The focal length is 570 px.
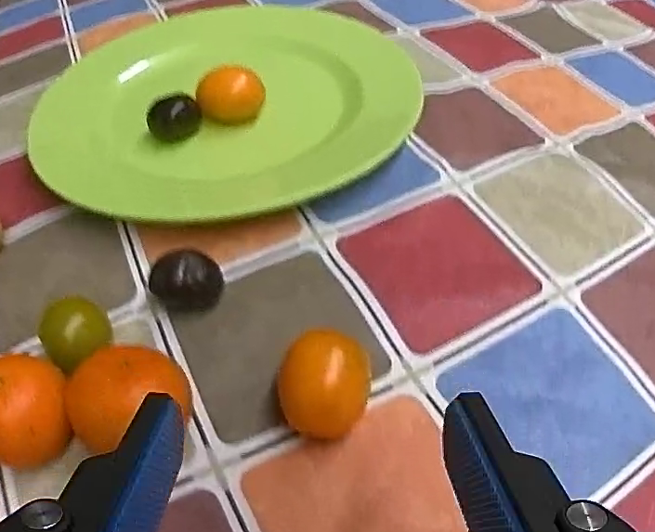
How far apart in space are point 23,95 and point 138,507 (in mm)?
352

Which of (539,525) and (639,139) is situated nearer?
(539,525)

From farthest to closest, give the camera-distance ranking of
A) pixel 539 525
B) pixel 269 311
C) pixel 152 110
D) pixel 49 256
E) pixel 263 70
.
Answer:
1. pixel 263 70
2. pixel 152 110
3. pixel 49 256
4. pixel 269 311
5. pixel 539 525

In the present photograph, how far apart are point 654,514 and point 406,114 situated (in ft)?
0.695

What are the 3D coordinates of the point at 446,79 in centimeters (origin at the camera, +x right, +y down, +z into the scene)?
(7.5, -11.7, 34.1)

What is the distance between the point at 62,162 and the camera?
0.859 ft

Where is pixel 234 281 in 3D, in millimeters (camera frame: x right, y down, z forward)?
(-38, 7, 231)

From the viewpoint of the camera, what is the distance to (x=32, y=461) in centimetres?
16.2

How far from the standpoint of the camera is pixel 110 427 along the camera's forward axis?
15.9cm

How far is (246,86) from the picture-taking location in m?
0.285

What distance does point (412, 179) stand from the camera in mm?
275

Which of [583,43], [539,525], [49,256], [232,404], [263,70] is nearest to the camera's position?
[539,525]

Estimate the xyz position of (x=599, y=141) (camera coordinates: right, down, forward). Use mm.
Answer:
(157, -71, 299)

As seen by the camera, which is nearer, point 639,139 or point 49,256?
point 49,256

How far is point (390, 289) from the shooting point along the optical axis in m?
0.228

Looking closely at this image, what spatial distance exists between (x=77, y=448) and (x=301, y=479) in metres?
0.078

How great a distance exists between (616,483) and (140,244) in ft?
0.706

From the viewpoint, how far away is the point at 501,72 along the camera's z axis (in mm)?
351

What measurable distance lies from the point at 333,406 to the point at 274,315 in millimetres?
59

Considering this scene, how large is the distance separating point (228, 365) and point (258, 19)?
263 mm

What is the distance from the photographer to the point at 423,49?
0.368 meters

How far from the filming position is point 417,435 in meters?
0.185
